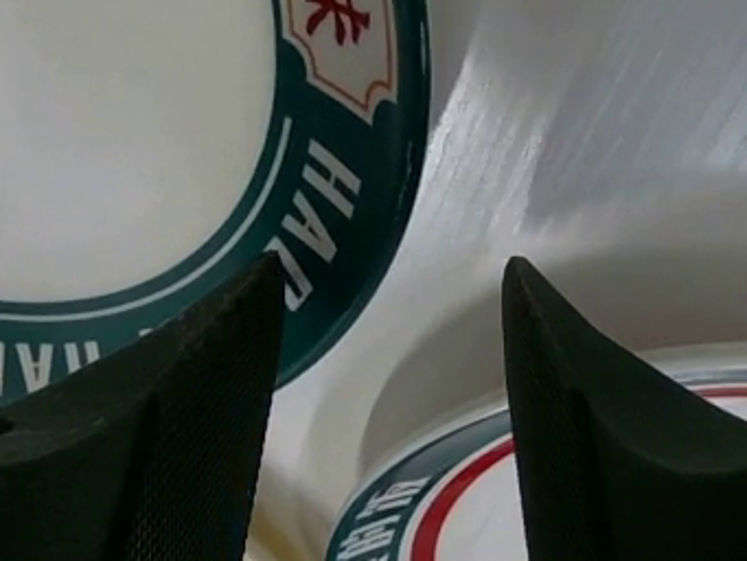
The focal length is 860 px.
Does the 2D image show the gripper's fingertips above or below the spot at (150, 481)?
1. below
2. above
2
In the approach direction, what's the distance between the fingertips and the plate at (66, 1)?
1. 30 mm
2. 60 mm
1
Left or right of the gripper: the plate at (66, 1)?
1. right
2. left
2
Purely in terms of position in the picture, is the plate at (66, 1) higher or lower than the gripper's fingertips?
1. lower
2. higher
2
